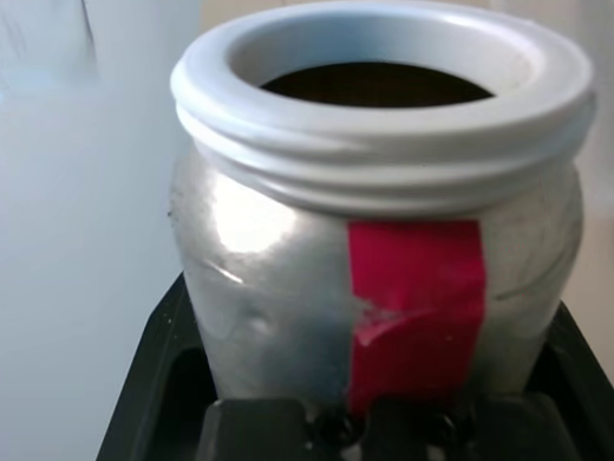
Prompt: Taking depth into account, what's the distance between the point at (321, 404) and the point at (315, 382)?
Response: 0.2 inches

Prompt: Find the depth of the point at (482, 28).
Response: 2.8 inches

Prompt: Depth of the point at (315, 382) from the viewer?
Response: 2.5 inches

Prompt: Estimate the camera's range to the point at (148, 375).
Response: 3.0 inches

